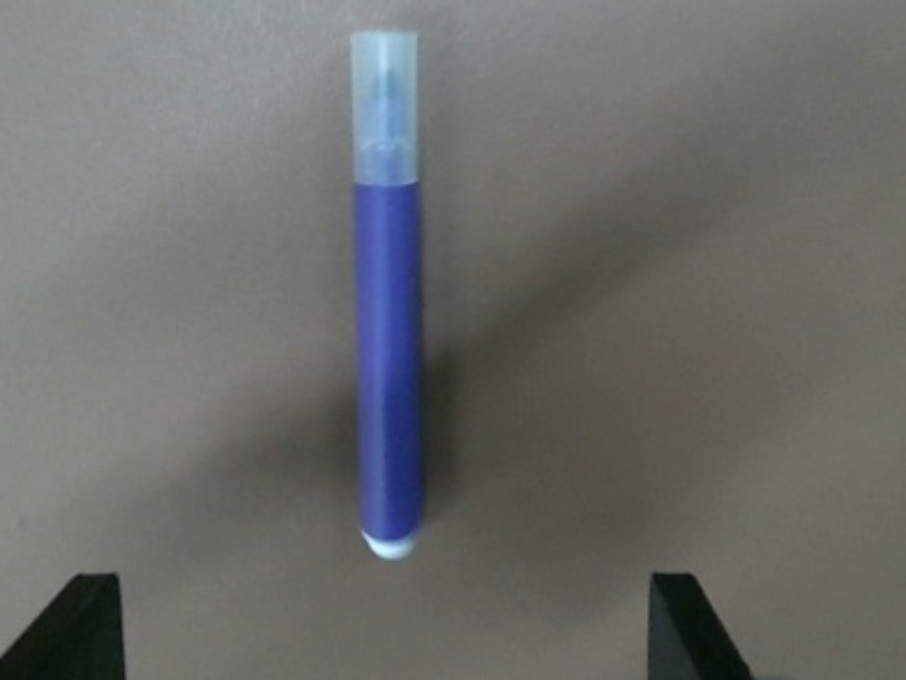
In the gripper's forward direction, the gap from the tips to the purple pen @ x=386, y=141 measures 51 mm.
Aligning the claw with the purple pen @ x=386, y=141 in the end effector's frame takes 3 mm left and 85 mm up.
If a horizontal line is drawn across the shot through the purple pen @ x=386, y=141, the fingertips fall below it.
